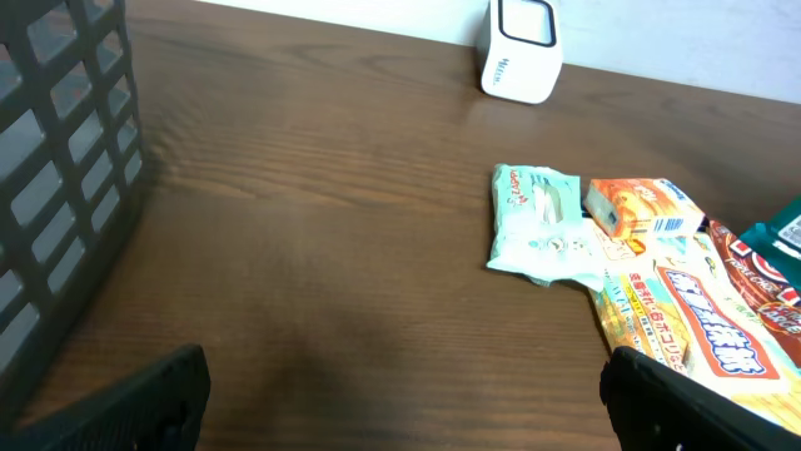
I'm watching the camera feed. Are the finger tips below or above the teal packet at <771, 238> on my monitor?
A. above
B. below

B.

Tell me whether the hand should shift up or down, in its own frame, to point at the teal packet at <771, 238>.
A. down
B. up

A.

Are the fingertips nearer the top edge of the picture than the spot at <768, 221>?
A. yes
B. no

B.

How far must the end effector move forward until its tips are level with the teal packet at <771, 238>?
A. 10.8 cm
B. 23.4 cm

B.

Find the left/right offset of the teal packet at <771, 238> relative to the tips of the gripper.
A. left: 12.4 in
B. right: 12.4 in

B.

